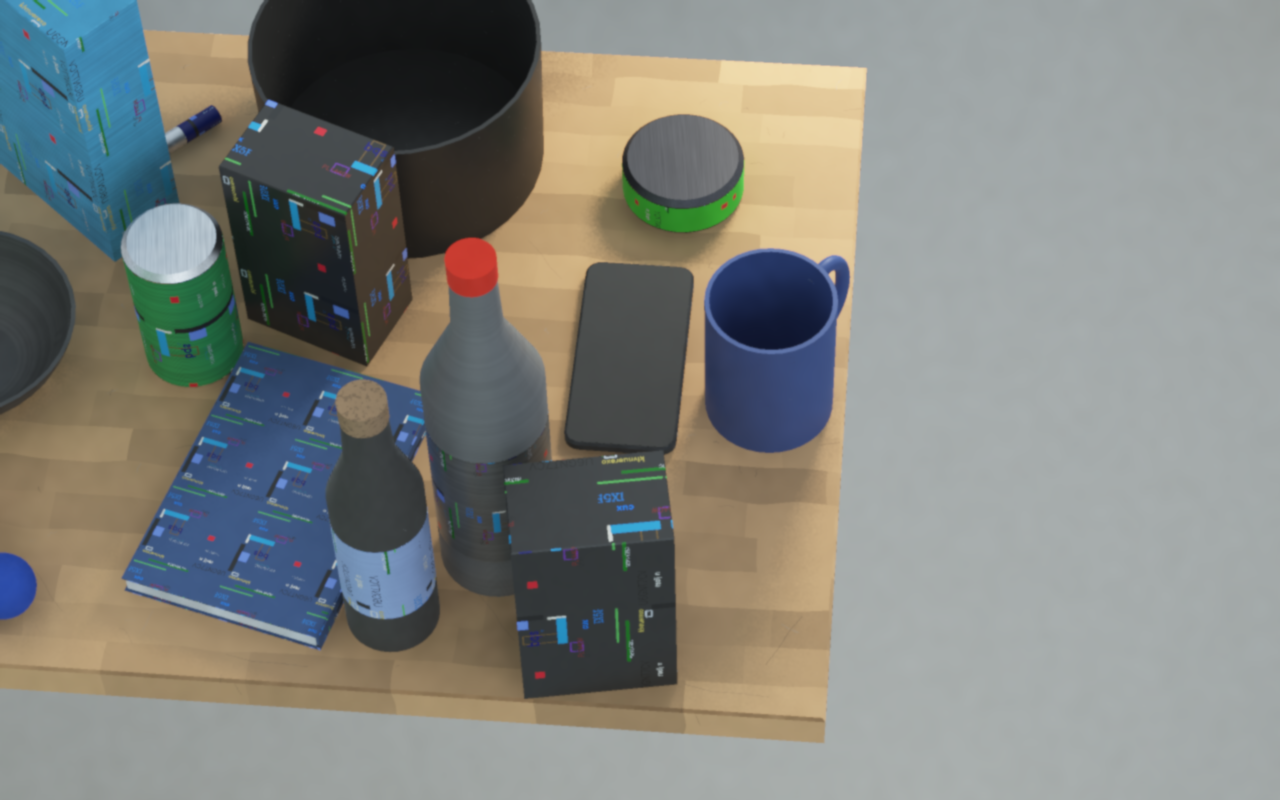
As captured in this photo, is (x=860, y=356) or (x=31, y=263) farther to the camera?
(x=860, y=356)

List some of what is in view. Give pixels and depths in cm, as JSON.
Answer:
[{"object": "phone", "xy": [629, 358], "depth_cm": 218.5}, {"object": "box", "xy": [317, 231], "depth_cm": 209.4}]

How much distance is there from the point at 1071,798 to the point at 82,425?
46.01 inches

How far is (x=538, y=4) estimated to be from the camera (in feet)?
11.718

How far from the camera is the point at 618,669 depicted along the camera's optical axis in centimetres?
202.3

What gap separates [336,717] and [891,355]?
67.8 centimetres

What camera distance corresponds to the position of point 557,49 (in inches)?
139.07

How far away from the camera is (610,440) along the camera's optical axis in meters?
2.146

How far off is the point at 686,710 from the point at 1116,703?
109.1 cm

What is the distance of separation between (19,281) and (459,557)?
1.273 ft

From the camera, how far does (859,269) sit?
10.981 ft

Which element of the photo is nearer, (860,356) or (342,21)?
(342,21)

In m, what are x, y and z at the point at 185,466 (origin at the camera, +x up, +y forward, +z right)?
(-0.044, 2.132, -0.297)

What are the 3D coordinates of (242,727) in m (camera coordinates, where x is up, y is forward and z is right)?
(-0.306, 3.044, -0.371)

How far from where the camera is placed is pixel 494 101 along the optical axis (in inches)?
91.61

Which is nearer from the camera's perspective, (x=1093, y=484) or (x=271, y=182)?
(x=271, y=182)

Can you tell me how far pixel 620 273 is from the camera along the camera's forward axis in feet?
7.309

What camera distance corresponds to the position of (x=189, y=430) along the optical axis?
7.112 ft
